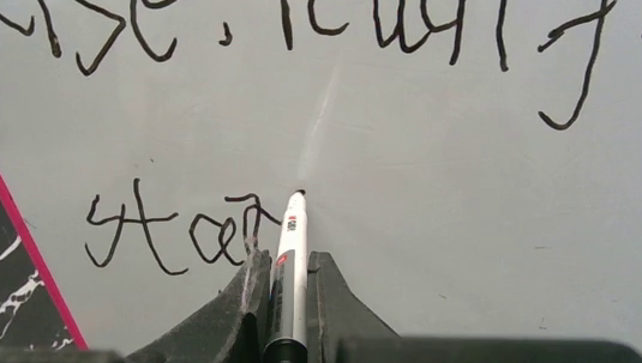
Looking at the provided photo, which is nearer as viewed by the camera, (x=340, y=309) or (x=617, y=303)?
(x=340, y=309)

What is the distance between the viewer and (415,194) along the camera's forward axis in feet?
0.77

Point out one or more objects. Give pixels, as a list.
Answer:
- white marker (288, 271)

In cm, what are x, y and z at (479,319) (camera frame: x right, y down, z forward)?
(8.2, 7.2, 26.8)

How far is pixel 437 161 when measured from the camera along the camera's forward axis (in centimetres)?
22.6

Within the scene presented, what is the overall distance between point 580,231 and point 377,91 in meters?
0.11

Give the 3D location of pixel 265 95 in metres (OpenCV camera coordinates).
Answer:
(-0.023, -0.036, 0.218)

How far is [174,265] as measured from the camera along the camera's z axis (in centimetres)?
26.7

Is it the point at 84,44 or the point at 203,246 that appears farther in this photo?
the point at 203,246

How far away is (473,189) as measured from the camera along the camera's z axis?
0.756 ft

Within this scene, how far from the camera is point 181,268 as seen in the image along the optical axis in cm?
26.8

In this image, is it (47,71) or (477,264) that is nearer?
(47,71)

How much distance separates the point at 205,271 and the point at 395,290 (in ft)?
0.32

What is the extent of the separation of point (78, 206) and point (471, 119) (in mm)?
189

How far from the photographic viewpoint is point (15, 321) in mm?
376

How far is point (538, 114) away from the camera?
21.1 cm

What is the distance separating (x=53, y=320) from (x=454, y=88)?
0.33m

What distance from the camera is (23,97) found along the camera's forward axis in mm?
227
